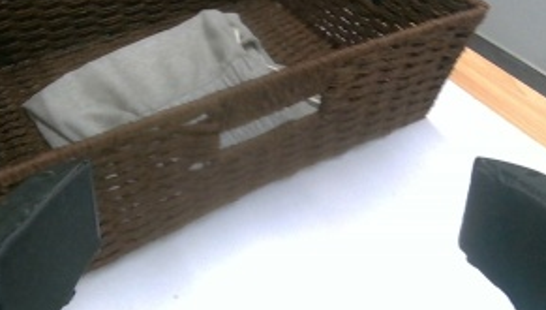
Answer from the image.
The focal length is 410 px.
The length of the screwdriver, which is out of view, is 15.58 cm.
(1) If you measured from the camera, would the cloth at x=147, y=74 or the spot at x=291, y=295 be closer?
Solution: spot at x=291, y=295
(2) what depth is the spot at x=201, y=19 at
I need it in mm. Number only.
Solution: 428
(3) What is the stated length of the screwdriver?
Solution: The stated length of the screwdriver is 15.58 cm.
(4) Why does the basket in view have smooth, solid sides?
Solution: The sides of the basket are not smooth and solid; they are woven and have small gaps.
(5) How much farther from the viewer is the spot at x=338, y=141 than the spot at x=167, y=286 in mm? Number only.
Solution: 66
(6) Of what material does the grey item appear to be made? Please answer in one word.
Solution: Fabric
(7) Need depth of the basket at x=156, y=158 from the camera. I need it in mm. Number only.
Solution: 231
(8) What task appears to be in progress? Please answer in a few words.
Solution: Handling a garment in a basket
